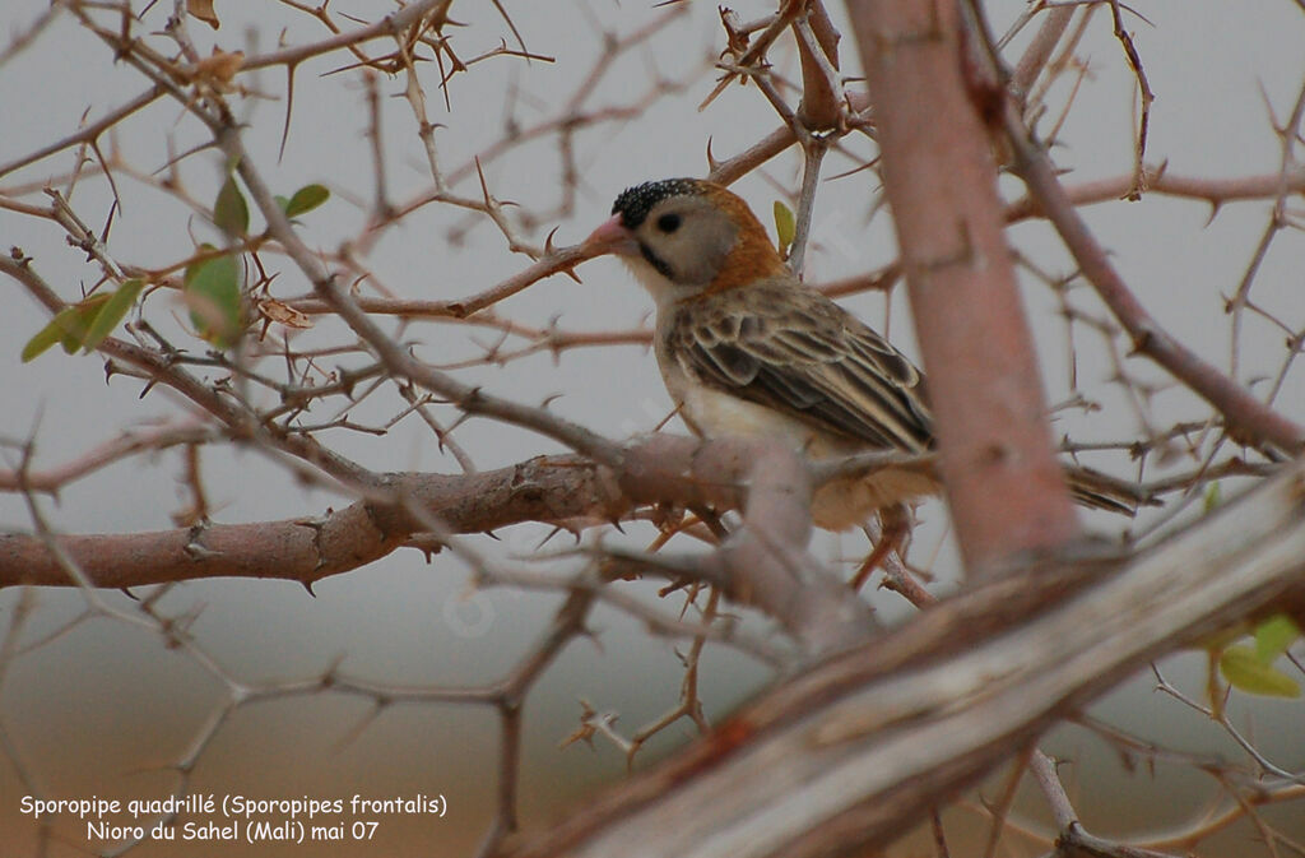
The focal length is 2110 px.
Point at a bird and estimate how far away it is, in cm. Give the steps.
Location: (778, 351)
Edge pixels: (613, 209), (1134, 511)
Apparent span = √((1134 - 613)² + (511 - 209)²) = 602 px
Real span ≈ 11.0 cm
Distance from the camera = focal length · real span / apparent span = 2110 · 11.0 / 602 = 38.6 cm
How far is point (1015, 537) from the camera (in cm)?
19.8
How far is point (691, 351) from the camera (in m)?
0.39
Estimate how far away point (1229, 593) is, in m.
0.20
